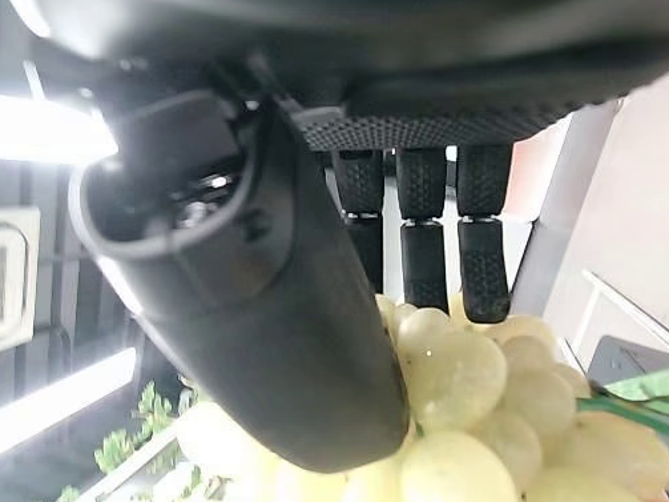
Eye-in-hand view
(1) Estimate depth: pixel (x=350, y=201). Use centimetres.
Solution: Pixel (x=350, y=201) sits about 14.2 cm away.
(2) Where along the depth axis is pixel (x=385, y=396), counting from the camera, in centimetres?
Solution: Approximately 7.2 cm.
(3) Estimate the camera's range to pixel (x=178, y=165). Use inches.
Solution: Looks like 2.1 in.
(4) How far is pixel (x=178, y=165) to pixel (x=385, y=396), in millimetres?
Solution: Around 51 mm, point to point.
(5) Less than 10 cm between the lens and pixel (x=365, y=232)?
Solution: No.
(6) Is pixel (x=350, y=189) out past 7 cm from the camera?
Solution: Yes.
